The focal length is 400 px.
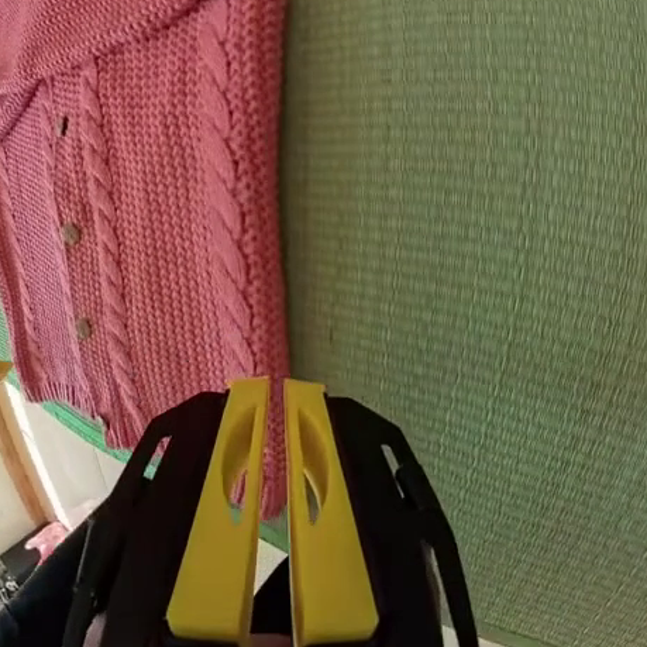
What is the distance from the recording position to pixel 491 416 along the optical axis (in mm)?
191

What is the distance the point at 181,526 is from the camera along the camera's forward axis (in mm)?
67

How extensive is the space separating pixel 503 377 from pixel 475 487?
0.066 metres

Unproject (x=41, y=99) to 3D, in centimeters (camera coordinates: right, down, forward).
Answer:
(-25.9, -23.2, 29.8)

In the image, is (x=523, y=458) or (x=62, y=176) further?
(x=62, y=176)

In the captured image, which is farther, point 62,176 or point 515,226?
point 62,176

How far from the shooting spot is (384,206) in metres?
0.195

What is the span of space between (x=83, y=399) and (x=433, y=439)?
34.9 centimetres

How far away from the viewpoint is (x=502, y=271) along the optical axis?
6.90 inches

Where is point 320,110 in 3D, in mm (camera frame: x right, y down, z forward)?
(1, -112, 197)

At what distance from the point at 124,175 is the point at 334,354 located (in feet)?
0.650

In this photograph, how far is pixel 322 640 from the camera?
0.052m

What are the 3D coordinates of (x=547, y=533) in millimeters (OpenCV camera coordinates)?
(131, 110, 185)

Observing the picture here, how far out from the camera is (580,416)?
0.552 ft

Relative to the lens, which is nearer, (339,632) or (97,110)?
(339,632)

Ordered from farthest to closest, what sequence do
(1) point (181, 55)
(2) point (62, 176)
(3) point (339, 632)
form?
(2) point (62, 176), (1) point (181, 55), (3) point (339, 632)

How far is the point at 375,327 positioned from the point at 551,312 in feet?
0.291

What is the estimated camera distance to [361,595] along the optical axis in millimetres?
59

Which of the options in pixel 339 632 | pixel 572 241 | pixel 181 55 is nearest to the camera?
pixel 339 632

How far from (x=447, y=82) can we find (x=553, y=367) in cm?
13.8

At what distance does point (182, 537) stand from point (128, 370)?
276 mm

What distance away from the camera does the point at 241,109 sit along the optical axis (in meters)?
0.189

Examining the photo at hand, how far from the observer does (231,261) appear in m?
0.217
